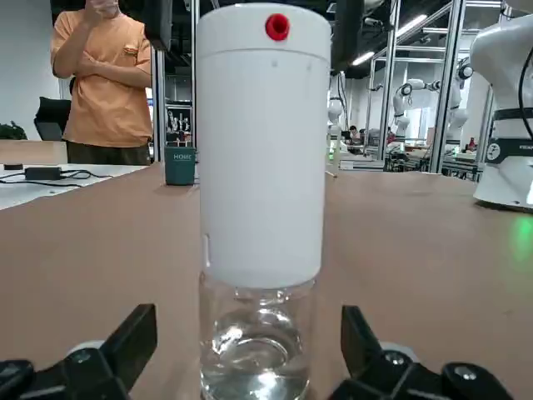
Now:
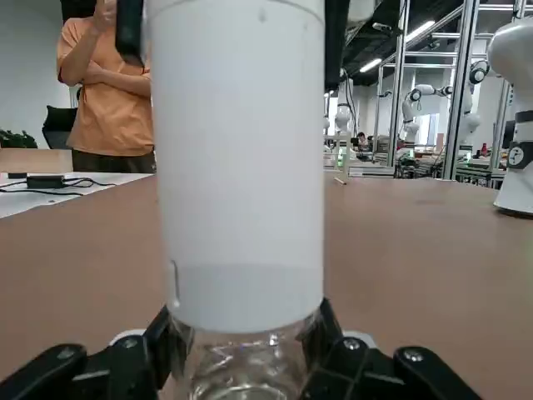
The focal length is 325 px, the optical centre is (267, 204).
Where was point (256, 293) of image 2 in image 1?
[256, 257]
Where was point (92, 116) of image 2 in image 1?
[86, 108]
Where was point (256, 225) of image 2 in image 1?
[257, 206]
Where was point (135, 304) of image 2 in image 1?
[145, 282]
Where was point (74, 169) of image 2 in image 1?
[69, 161]
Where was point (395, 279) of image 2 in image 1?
[375, 262]
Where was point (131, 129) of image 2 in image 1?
[126, 121]
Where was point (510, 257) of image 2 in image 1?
[481, 243]
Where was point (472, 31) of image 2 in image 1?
[459, 28]
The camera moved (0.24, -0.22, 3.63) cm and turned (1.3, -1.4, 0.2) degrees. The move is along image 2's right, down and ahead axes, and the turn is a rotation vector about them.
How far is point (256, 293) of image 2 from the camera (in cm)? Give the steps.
Same point in image 1: (256, 257)
Lens distortion: small
Corrected for the turn = (256, 257) rotated by (-1.3, 1.4, -0.2) degrees = (264, 265)
Shift in y = 265 − 293 = -28 px
Pixels from centre = 265 − 204 = 61 px
Depth = (focal length × move down − pixels from centre × move ahead) / shift = (325 × (-0.22) − 61 × 3.63) / (-28) = (-71.5 − 221.43) / (-28) = -292.93 / (-28) = 10.5 cm
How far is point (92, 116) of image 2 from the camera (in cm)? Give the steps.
Same point in image 1: (86, 108)
Lens distortion: small
Corrected for the turn = (86, 108) rotated by (-1.3, 1.4, -0.2) degrees = (97, 118)
Shift in x = 97 − 92 = 5 px, too small to triangulate
Depth by eye ≈ 146.4 cm
